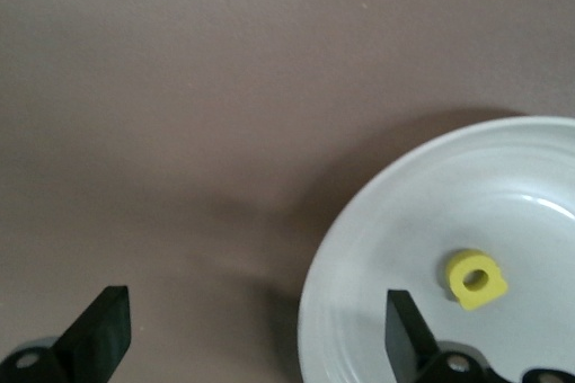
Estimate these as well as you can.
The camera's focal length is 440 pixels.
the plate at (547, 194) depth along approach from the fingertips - 1.7 inches
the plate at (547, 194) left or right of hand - right
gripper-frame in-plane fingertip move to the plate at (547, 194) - right 5.2 inches, up 1.2 inches
